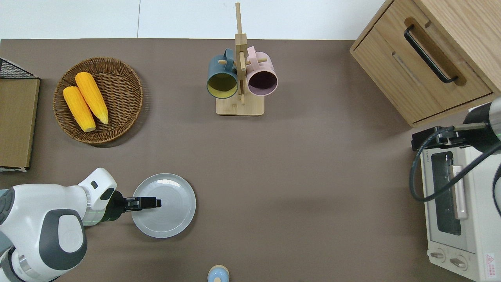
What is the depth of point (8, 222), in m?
0.445
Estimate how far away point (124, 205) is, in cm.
65.6
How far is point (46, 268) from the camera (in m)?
0.451
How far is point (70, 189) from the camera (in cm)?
55.5
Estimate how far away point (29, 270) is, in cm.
45.1
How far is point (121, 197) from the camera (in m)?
0.656
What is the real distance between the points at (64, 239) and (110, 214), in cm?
14.8
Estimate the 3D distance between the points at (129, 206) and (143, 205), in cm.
3.3
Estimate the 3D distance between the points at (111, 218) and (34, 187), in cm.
18.5
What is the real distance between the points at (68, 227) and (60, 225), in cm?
1.4
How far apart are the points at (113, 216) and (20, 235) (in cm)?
19.6
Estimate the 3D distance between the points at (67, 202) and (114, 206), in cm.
11.7
